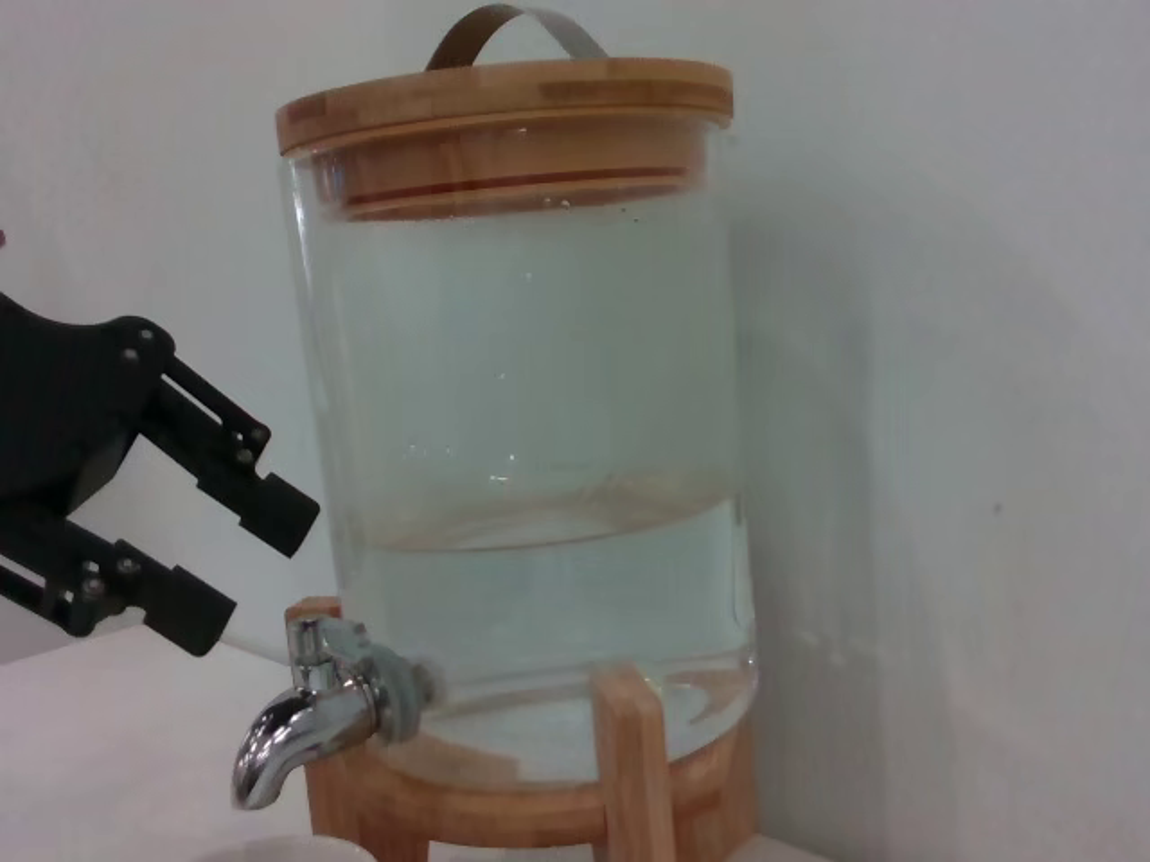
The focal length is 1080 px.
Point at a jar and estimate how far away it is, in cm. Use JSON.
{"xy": [516, 313], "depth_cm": 32.7}
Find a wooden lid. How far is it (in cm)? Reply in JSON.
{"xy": [469, 97], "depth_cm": 30.0}
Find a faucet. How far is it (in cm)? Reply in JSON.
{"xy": [353, 692], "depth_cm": 34.5}
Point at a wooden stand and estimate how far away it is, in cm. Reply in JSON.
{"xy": [653, 809], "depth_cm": 30.9}
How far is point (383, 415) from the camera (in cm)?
34.1
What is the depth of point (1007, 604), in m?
0.41
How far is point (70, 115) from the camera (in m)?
0.86
